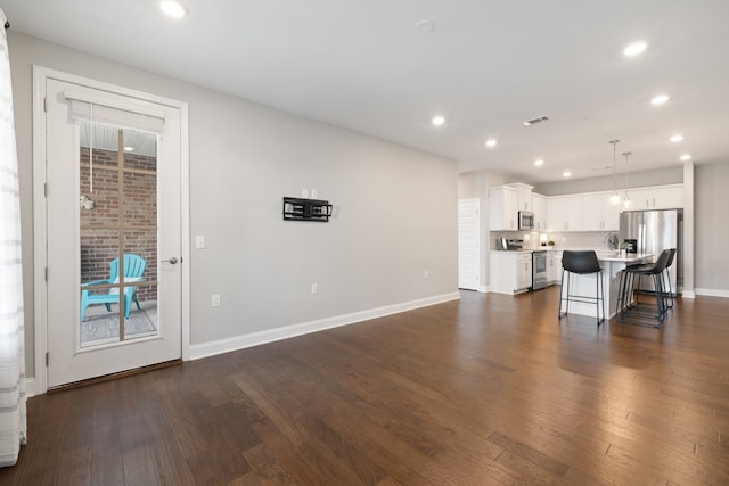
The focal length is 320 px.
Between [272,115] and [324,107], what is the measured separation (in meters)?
0.60

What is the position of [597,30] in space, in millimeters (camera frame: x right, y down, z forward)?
(1687, -1542, 2328)

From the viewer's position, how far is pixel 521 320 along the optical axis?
4582 mm

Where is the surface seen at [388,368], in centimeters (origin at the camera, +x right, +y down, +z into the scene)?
(23, 115, 296)

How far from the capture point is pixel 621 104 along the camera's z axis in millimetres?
3574

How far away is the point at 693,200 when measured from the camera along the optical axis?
20.8 feet

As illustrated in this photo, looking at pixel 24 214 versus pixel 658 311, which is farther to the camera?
pixel 658 311

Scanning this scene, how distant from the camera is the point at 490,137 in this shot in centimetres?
479

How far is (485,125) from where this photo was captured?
14.1 feet

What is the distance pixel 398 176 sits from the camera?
5148 millimetres

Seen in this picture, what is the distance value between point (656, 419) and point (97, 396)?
3953 mm

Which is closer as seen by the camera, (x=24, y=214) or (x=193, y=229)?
(x=24, y=214)

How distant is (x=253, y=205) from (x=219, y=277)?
854mm

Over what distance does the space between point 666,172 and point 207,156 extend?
8856 millimetres

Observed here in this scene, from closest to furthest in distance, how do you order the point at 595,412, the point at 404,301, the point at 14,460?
the point at 14,460
the point at 595,412
the point at 404,301

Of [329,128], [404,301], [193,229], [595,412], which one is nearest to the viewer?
[595,412]

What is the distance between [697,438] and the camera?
1.88 metres

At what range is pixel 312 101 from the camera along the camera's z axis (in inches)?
141

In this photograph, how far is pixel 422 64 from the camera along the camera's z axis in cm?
282

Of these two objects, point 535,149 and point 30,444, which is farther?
point 535,149

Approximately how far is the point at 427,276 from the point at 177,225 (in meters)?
3.93

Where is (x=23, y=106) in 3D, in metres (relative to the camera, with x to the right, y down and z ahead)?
(-2.57, -1.03, 2.43)

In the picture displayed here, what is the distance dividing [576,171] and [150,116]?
7814mm
